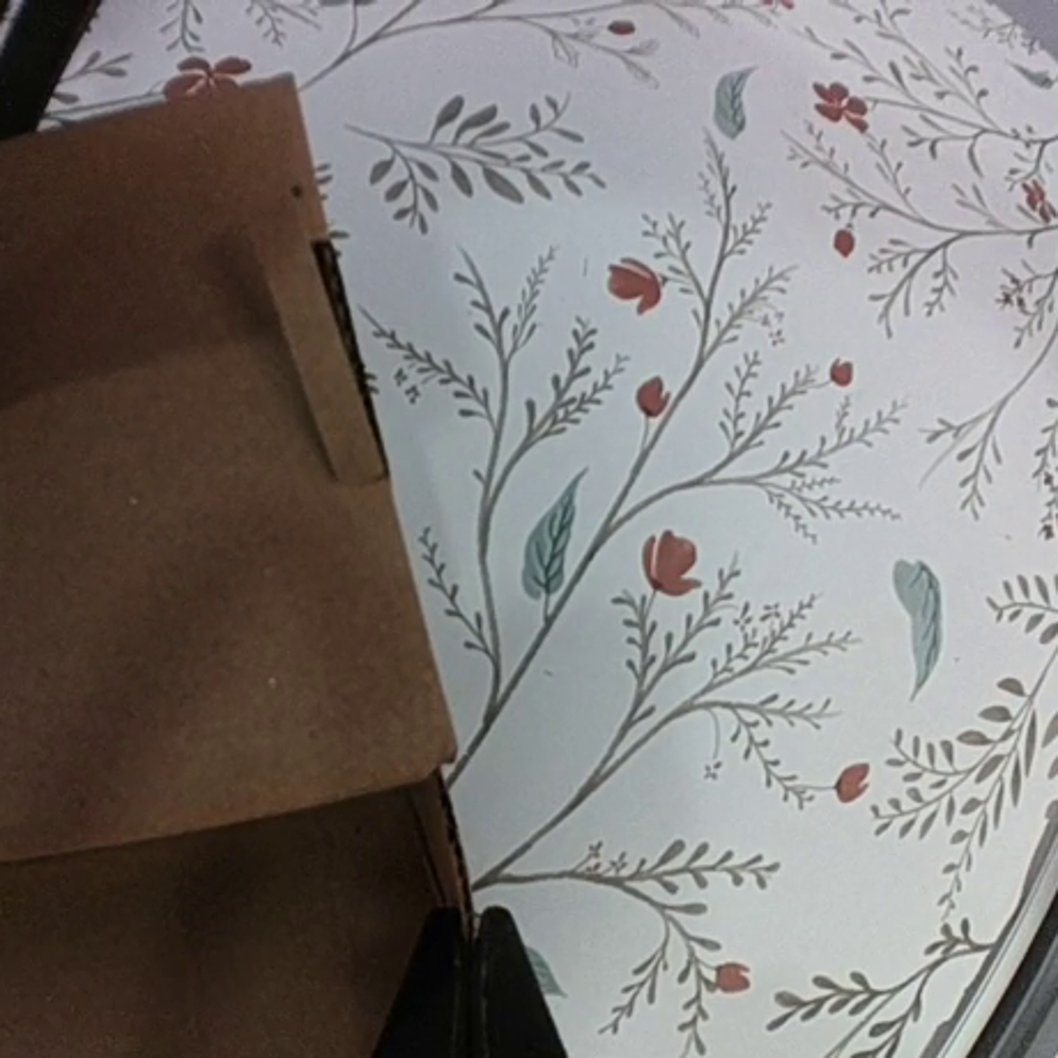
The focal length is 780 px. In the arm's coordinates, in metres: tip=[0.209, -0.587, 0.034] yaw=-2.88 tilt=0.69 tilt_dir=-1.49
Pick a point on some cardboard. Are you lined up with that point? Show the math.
Cardboard: at (88, 672)
Spot straight below the gripper: (443, 899)
Offset right in the image ≈ -0.044 m
Offset up in the image ≈ 0.033 m
Image right, in the arm's axes = (cos(yaw), sin(yaw)) = (cos(-2.88), sin(-2.88)) = (-0.966, -0.259)
Image up, in the arm's axes = (-sin(yaw), cos(yaw)) = (0.259, -0.966)
Move = offset right × image right + offset up × image up = -0.044 × (-0.966, -0.259) + 0.033 × (0.259, -0.966) = (0.051, -0.020) m
New position = tip + move = (0.209, -0.587) + (0.051, -0.020) = (0.260, -0.607) m
Distance to move = √(0.051² + (-0.020)²) = 0.055 m
Lined up (within 0.02 m)? 0.055 ≥ 0.02, so no
